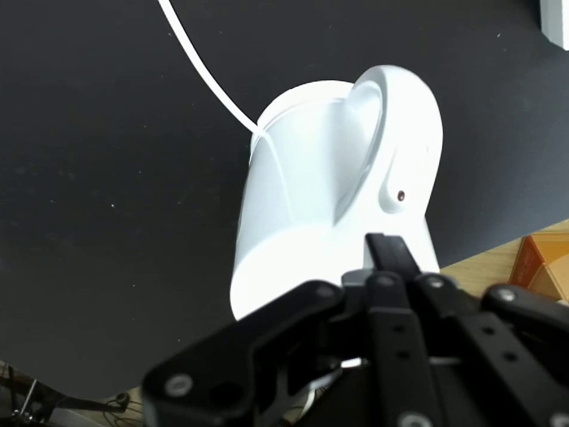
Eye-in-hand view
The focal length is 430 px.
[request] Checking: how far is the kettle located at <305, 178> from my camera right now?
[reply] About 25 cm
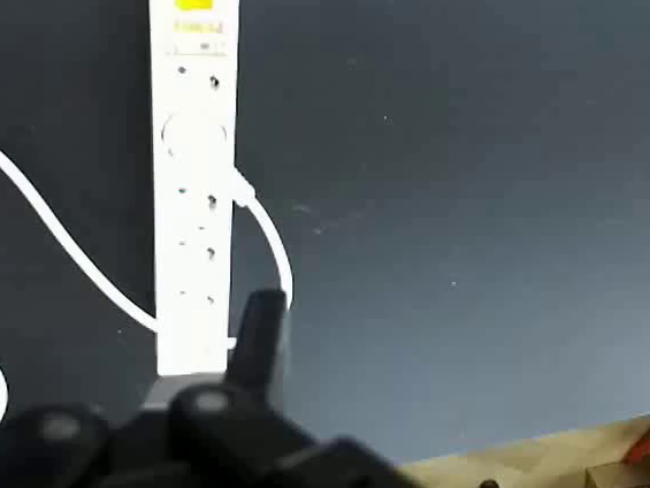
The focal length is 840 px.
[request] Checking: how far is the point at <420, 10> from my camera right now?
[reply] About 54 cm
